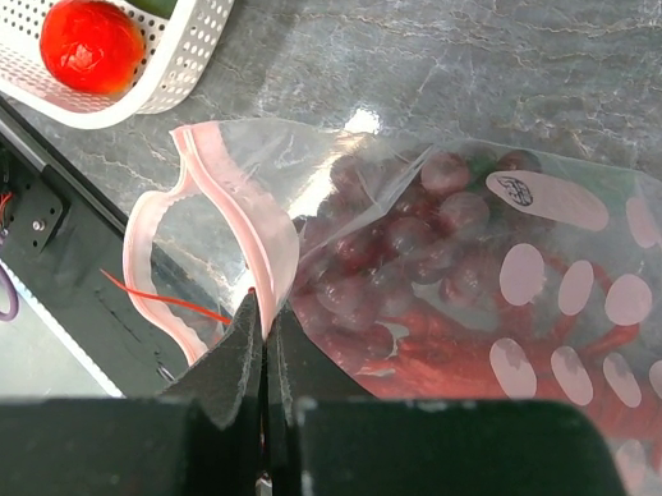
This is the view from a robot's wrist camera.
**I'm about to grab the small red tomato at (x=92, y=46). How wide is it?**
roughly 7.7 centimeters

